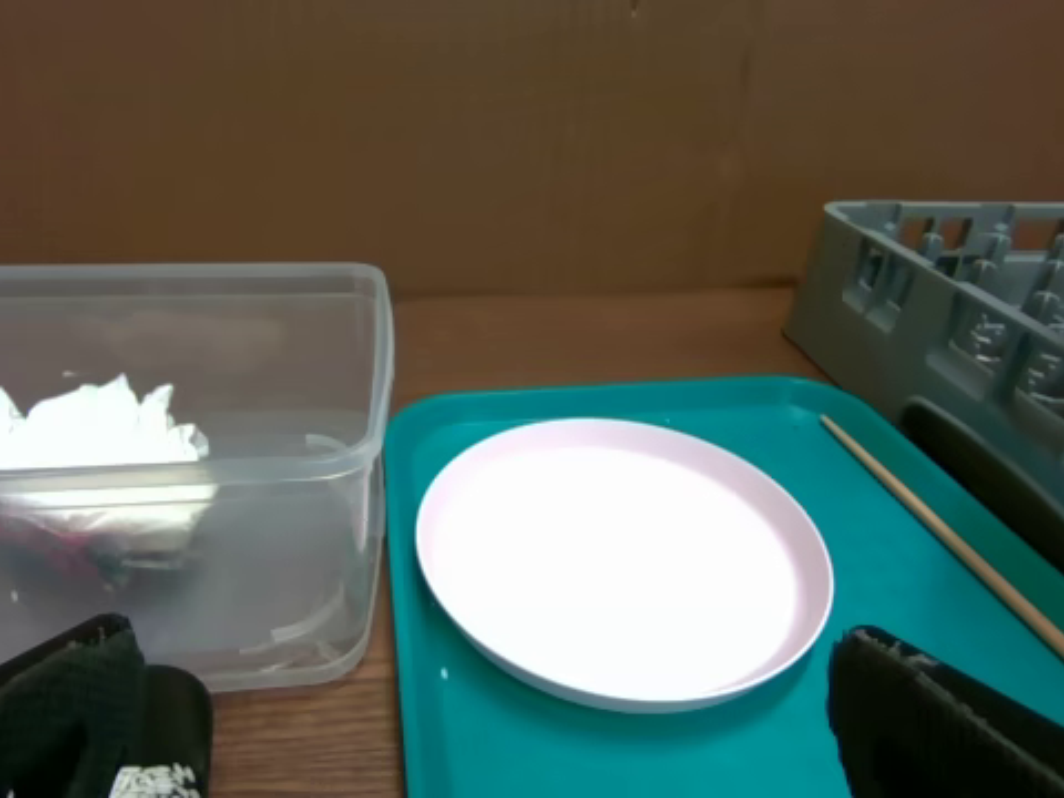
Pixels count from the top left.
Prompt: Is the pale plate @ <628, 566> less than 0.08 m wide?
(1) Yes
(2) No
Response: 2

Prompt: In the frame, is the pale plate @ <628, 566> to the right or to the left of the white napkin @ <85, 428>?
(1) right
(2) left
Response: 1

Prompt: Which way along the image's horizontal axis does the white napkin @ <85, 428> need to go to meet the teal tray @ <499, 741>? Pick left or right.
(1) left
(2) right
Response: 2

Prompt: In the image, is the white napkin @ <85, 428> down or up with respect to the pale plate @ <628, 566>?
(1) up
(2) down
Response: 1

